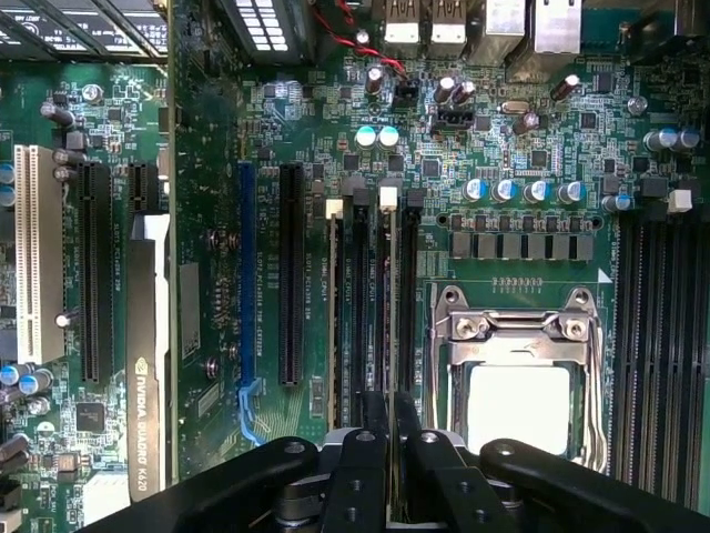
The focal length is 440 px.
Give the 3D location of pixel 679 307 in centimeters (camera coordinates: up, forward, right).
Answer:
(-1.5, 18.5, 13.9)

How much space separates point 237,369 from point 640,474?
17.9 cm

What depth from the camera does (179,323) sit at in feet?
0.384

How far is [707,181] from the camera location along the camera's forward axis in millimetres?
186

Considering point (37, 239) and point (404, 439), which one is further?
point (37, 239)

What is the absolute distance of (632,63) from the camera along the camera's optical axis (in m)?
0.182

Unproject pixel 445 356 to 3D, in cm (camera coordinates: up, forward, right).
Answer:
(-3.6, 18.4, 3.8)

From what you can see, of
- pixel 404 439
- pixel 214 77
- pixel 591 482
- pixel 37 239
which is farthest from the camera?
pixel 37 239

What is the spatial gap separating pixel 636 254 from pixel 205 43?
7.25 inches

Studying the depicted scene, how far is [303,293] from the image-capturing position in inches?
7.27

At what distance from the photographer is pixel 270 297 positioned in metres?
0.185

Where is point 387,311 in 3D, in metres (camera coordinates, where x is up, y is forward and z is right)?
(-0.017, 0.182, 0.014)

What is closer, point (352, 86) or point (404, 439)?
point (404, 439)

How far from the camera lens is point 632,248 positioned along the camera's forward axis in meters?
0.184

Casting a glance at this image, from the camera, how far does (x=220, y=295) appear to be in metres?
0.149

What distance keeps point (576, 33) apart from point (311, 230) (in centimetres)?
12.2

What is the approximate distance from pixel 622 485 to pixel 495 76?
0.518 feet

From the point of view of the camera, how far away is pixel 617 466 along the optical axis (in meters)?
0.188

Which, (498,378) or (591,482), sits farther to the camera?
(498,378)

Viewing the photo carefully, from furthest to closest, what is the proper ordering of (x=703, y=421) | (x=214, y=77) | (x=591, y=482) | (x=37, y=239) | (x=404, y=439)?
(x=703, y=421) → (x=37, y=239) → (x=214, y=77) → (x=404, y=439) → (x=591, y=482)

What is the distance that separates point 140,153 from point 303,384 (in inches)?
4.71

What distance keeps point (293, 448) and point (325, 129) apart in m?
0.129

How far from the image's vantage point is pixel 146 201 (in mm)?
177
